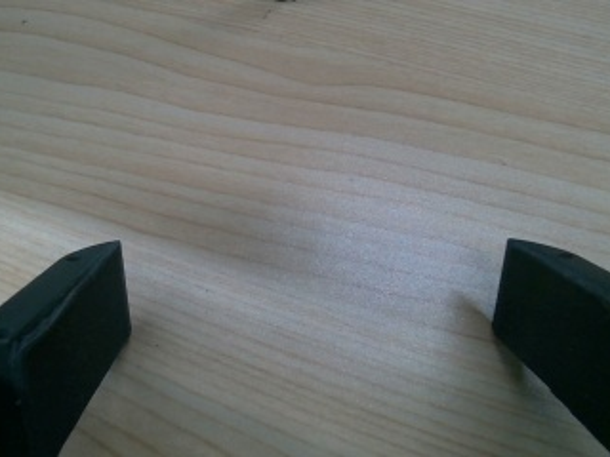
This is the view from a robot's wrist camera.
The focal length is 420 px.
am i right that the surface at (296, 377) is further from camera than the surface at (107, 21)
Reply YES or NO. NO.
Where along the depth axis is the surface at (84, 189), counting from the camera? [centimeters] 10.3 cm.
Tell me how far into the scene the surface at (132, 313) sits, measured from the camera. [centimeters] 9.0 cm.
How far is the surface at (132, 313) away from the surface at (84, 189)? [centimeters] 3.7 cm.
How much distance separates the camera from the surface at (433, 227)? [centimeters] 10.7 cm.
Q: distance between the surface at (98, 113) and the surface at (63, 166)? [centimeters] 2.0 cm.
